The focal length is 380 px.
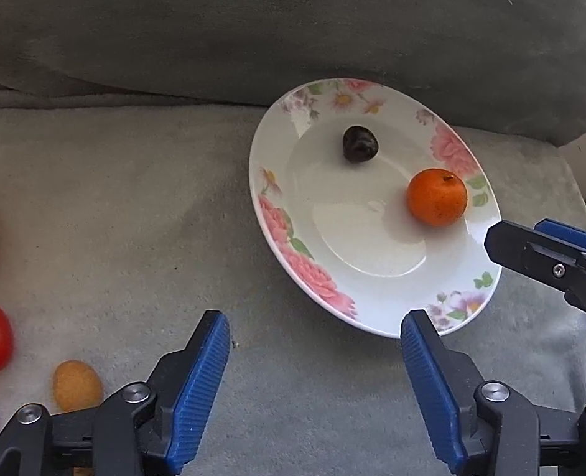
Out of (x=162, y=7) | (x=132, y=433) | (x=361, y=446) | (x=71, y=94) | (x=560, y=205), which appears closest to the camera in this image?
(x=132, y=433)

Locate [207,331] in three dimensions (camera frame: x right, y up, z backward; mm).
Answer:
(-25, -27, -107)

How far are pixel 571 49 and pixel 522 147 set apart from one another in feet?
0.45

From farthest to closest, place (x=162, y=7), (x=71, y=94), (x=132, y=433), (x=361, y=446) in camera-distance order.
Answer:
(x=71, y=94) → (x=361, y=446) → (x=162, y=7) → (x=132, y=433)

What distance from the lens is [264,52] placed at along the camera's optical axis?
207 mm

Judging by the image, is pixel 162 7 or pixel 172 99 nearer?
pixel 162 7

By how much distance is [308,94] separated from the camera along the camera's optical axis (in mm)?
232

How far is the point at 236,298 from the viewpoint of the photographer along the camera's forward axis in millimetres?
196

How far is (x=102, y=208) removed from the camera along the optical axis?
0.624ft

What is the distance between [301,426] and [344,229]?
0.12 m

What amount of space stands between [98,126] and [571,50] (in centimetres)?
35.9

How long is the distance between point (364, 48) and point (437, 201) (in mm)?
109

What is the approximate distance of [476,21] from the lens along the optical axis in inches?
7.95

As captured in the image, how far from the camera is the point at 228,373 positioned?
0.18 metres

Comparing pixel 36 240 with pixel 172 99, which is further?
pixel 172 99

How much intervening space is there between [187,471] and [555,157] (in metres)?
0.46

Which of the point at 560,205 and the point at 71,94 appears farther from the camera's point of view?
the point at 560,205

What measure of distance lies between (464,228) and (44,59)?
29.4 cm

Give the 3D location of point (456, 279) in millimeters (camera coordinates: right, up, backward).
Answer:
(102, -27, -225)

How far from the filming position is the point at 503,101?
29.2 centimetres

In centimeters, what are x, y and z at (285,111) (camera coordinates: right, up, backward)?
(-0.5, 7.6, -22.1)

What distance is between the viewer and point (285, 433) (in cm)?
17.4

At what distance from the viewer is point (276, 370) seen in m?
0.19
